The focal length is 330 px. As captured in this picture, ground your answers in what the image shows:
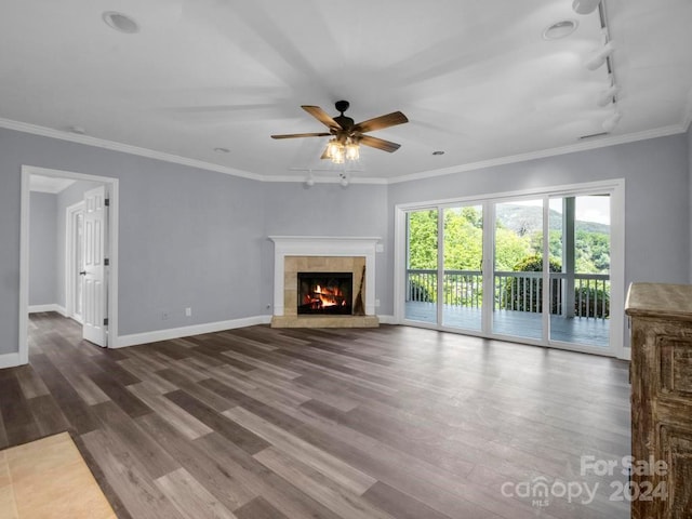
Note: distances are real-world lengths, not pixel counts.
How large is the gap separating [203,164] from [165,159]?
22.0 inches

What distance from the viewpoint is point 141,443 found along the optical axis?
2.17 m

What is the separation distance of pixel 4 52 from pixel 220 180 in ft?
10.3

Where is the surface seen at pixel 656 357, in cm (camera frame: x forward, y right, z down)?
(102, 95, 30)

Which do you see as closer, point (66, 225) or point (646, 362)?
point (646, 362)

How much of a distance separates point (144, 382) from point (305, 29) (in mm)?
3368

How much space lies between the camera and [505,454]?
208 centimetres

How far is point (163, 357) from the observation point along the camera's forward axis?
4047mm

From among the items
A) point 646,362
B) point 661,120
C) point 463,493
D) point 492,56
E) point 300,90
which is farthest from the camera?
point 661,120

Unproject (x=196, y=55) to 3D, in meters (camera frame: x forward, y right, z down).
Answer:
(2.47, -1.11, -1.52)

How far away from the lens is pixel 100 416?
2553 millimetres

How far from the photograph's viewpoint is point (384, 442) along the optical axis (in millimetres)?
2203

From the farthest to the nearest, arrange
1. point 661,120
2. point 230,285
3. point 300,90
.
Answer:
point 230,285, point 661,120, point 300,90

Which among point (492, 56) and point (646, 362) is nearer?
point (646, 362)

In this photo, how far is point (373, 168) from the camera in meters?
5.46

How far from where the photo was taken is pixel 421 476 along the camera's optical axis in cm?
187

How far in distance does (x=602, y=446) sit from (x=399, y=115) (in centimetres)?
271

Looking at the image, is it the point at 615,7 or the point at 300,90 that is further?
the point at 300,90

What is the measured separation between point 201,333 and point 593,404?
16.5 ft

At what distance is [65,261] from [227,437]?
687cm

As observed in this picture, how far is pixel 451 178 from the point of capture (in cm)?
550

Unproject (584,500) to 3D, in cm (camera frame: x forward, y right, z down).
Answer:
(170, 122, 123)

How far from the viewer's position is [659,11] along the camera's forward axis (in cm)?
200
